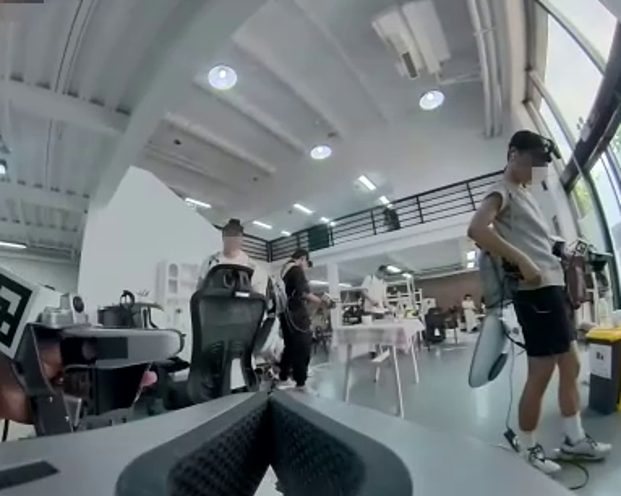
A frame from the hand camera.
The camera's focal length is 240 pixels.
nearer of the spot at column 315, row 51 and the spot at column 419, row 402	the spot at column 419, row 402
lens-to-spot at column 219, row 153 distance	6.98 metres
more remote of the spot at column 420, row 232 and the spot at column 182, row 234	the spot at column 420, row 232
the spot at column 159, row 169 → the spot at column 315, row 51 length	5.29 metres
the spot at column 195, row 258 depth estimate	4.39 metres
the spot at column 159, row 169 depth from viewpoint	6.38 metres
